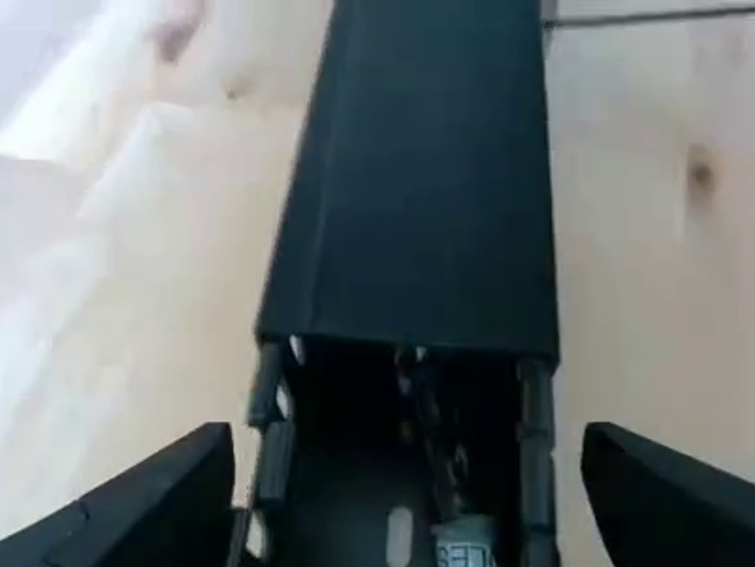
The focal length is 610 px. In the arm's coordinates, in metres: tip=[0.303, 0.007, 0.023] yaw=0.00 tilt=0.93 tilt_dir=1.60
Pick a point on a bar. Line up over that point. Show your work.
Bar: at (409, 189)
Spot straight below the gripper: (415, 450)
Gap right in the image ≈ 0.000 m
Gap up in the image ≈ 0.039 m
Image right, in the arm's axes = (cos(yaw), sin(yaw)) = (cos(0.00), sin(0.00)) = (1.000, 0.000)
Image up, in the arm's axes = (-sin(yaw), cos(yaw)) = (0.000, 1.000)
Move = gap right * image right + gap up * image up = 0.000 * (1.000, 0.000) + 0.039 * (0.000, 1.000) = (0.000, 0.039) m
Goal = tip + move = (0.303, 0.007) + (0.000, 0.039) = (0.303, 0.046) m
Length of the move = sqrt(0.000^2 + 0.039^2) = 0.039 m
Lined up before the move (within 0.02 m)? 0.039 >= 0.02, so no
